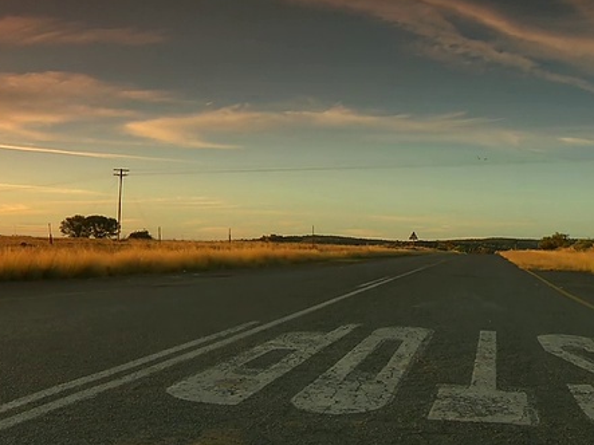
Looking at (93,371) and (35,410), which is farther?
(93,371)

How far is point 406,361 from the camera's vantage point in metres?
8.00

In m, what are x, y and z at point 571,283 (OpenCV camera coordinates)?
(9.81, 2.18, 25.53)

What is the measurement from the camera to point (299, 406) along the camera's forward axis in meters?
5.80

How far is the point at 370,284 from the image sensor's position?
22.2m

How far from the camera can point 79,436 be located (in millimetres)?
4906

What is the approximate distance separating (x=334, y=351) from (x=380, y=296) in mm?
8861

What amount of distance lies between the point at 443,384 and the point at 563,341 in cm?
390

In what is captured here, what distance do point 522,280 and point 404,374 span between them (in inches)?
806

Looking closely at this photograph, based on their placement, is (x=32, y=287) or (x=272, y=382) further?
(x=32, y=287)

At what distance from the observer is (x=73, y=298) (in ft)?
52.5

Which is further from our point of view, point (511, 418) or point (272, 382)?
point (272, 382)

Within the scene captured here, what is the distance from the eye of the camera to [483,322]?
476 inches

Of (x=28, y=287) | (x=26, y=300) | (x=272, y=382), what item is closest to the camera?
(x=272, y=382)

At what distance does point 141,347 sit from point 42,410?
10.4ft

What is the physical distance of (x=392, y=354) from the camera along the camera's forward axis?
8.46 m

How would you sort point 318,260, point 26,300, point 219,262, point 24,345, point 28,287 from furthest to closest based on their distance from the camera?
point 318,260
point 219,262
point 28,287
point 26,300
point 24,345

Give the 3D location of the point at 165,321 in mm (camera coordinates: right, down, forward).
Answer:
(-2081, 1565, 11577)

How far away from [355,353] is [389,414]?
115 inches

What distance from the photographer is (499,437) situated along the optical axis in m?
4.96

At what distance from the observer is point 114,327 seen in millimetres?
10667

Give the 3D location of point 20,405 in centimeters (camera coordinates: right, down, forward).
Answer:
(-215, 143, 572)

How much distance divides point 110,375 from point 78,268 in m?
20.7
